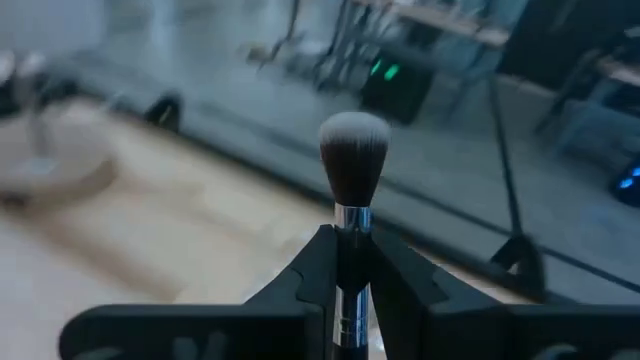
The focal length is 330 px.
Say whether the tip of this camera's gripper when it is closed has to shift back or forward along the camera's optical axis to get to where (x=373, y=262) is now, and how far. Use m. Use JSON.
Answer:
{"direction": "back", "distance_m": 0.019}

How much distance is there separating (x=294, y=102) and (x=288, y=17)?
124.9cm

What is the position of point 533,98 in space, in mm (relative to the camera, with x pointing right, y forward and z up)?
(2011, 3035, 782)

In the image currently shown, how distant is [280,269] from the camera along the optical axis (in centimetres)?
36.3

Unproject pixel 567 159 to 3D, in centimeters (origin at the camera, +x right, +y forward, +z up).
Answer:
(225.8, 293.6, 20.1)

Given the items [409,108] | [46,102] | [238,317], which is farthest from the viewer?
[409,108]

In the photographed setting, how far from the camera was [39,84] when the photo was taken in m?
0.499

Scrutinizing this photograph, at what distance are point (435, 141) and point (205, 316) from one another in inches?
111.30

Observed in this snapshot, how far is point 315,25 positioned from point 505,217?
2.498 m

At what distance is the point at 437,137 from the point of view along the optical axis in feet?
9.020

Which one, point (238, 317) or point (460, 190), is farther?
point (460, 190)

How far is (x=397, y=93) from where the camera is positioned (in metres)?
2.670

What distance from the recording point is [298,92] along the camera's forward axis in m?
2.815

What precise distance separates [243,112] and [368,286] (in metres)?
2.375

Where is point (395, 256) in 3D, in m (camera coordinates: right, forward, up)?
(0.019, 0.081, -0.019)

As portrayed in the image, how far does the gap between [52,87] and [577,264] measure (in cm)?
235.3

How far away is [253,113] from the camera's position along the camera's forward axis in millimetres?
2365

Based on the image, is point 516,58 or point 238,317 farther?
point 516,58

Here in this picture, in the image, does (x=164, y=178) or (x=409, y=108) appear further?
(x=409, y=108)

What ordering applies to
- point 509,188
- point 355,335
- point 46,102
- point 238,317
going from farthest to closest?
point 509,188 > point 46,102 > point 355,335 > point 238,317

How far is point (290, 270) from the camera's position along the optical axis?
7.3 cm

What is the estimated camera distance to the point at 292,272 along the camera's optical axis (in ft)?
0.235

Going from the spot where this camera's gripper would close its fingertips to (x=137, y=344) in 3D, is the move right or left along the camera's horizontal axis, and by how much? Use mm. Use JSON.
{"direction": "left", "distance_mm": 31}

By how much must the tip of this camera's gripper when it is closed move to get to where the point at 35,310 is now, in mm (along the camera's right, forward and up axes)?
(-253, 165, -91)

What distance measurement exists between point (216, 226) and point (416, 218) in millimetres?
1634

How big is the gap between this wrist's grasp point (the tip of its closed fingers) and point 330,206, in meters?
0.348

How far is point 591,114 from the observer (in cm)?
290.8
